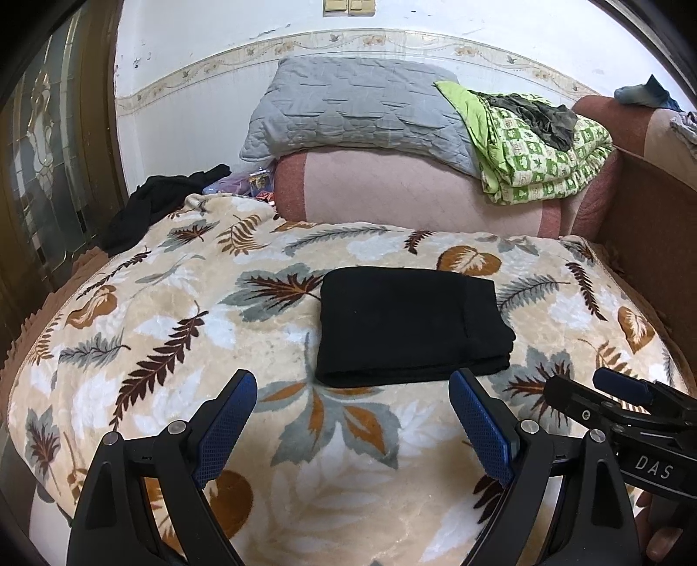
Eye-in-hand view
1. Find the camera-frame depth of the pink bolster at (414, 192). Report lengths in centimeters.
Approximately 58.6 cm
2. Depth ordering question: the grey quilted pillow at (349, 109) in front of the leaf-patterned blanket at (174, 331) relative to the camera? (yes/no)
No
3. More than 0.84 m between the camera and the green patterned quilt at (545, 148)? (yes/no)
No
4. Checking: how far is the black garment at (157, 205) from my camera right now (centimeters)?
Approximately 59.6 cm
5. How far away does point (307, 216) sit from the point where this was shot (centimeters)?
Approximately 64.1 cm
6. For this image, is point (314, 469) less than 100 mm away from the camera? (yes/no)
No
